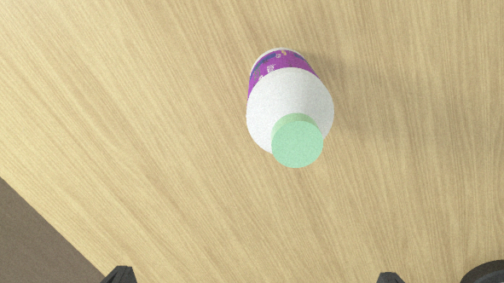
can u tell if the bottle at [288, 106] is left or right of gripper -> Right
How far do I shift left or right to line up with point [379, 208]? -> Right: 15.5 cm
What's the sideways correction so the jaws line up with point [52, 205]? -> Left: 26.5 cm
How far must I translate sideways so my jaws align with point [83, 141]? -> Left: 19.8 cm
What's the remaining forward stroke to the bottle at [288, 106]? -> Around 10.5 cm
